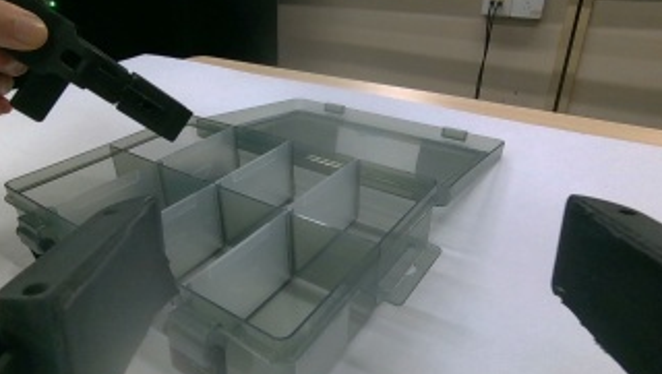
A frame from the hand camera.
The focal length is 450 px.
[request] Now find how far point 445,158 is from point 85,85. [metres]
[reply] Around 0.24 m, point to point.
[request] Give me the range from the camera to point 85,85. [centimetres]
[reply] Depth: 23 cm.
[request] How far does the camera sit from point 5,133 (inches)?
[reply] Roughly 16 in.
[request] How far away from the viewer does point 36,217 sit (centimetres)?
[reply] Its depth is about 21 cm.
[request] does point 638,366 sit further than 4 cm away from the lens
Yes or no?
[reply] Yes.
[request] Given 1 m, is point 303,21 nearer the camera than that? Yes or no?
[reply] No.
